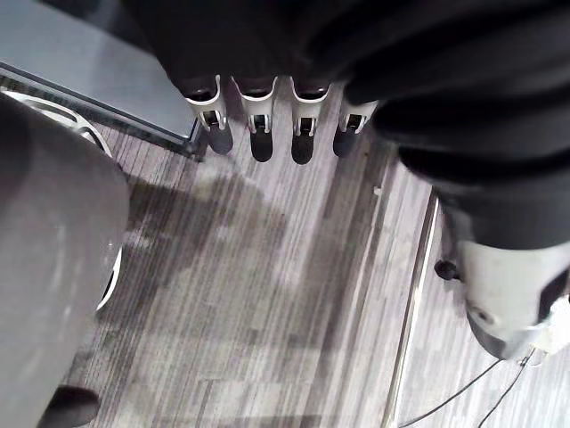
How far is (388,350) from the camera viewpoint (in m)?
0.823

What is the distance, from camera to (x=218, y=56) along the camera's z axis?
74mm

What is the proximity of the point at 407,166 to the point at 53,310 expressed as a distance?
0.192 meters

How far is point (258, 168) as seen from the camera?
2.083ft

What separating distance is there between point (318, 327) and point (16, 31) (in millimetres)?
766

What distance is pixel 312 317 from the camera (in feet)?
2.317

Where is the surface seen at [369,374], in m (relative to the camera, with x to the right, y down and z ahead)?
(0.217, 0.437, 0.792)

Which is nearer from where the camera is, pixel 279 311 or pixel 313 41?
pixel 313 41

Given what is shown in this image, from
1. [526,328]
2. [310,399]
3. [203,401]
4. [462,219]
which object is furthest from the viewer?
[310,399]

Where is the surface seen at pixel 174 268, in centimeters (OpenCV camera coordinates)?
(-24.6, 9.5, 56.0)

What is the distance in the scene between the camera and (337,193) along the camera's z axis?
0.734 m

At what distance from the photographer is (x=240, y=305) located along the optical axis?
622mm

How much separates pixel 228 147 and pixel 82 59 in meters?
0.380

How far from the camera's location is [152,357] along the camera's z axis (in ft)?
1.790

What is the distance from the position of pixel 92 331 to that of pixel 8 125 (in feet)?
1.659

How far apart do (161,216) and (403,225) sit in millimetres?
672

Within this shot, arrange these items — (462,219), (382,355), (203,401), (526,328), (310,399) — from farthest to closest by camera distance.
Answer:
(382,355) > (310,399) > (203,401) > (526,328) > (462,219)

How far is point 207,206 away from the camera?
58.7cm

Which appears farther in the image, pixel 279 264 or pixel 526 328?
pixel 279 264

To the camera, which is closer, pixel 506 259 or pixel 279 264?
pixel 506 259

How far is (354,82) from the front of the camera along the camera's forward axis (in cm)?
6.9

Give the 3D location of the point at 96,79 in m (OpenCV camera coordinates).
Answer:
(-0.271, -0.196, 0.374)

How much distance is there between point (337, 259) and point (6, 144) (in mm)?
675
